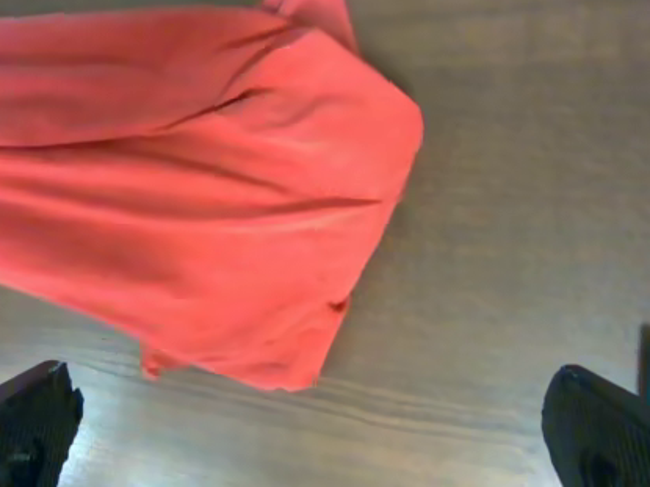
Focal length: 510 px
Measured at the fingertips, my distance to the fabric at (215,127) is 12.0 inches.
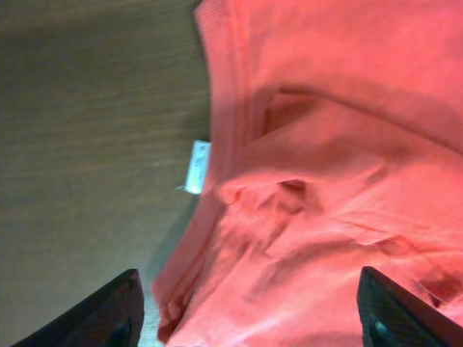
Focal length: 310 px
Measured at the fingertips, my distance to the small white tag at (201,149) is 4.6 inches.
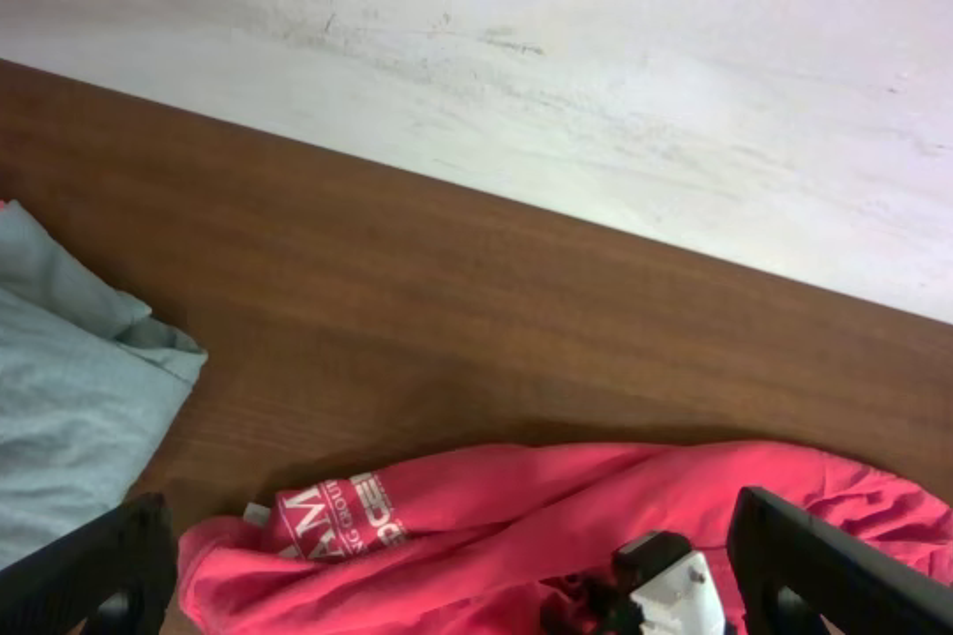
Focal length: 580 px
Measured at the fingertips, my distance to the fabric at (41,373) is 12.2 inches.
